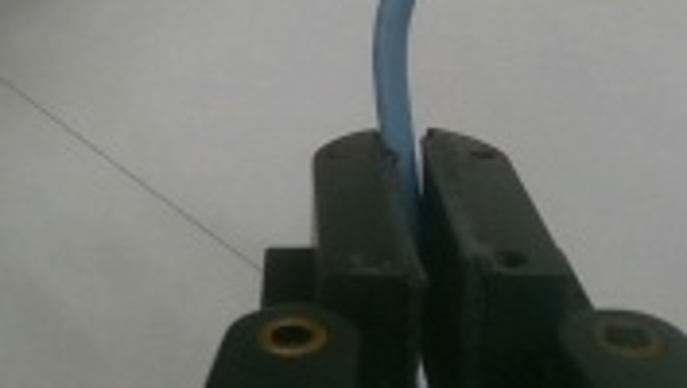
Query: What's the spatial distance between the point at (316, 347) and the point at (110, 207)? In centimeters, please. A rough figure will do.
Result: About 17 centimeters
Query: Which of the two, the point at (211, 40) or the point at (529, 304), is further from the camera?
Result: The point at (211, 40)
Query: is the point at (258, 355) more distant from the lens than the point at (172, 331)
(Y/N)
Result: N
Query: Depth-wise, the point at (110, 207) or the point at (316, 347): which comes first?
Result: The point at (316, 347)
